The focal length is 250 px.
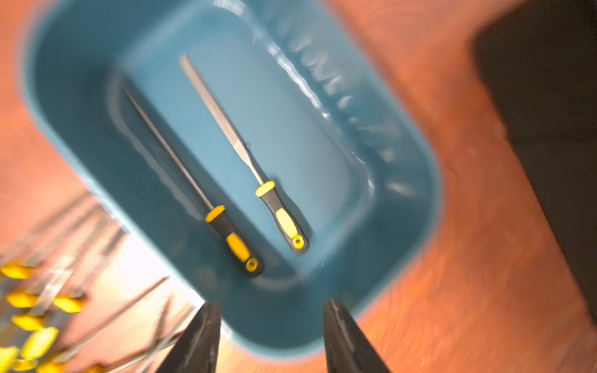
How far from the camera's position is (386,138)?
7.07 inches

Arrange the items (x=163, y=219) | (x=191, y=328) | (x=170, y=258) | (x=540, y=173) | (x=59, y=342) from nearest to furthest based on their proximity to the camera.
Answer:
(x=191, y=328) → (x=170, y=258) → (x=163, y=219) → (x=59, y=342) → (x=540, y=173)

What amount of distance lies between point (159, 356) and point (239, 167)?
0.16 metres

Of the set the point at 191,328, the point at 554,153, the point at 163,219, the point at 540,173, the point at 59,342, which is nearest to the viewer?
the point at 191,328

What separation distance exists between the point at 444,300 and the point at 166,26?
33.0cm

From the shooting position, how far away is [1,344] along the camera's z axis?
174mm

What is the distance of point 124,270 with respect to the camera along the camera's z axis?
0.638ft

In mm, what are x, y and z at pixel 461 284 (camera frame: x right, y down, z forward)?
(152, 86, 255)

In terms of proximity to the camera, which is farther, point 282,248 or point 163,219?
point 282,248

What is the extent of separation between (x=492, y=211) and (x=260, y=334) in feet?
0.78

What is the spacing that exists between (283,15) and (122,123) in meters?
0.14

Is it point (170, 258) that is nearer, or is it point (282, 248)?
point (170, 258)

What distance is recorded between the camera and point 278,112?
20.6 cm

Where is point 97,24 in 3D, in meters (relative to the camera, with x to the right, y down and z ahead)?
(-0.132, -0.099, 0.150)

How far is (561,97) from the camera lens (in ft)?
0.62

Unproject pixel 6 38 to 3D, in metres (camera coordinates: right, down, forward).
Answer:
(-0.223, -0.106, 0.168)

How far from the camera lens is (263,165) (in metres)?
0.21

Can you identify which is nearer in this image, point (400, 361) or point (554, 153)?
point (554, 153)

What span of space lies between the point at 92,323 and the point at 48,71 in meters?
0.18

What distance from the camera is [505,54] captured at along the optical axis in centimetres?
21.1

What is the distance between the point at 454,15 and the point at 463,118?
0.285 ft

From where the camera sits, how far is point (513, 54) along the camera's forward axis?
20.6 cm

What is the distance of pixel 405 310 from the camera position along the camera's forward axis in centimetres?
24.5
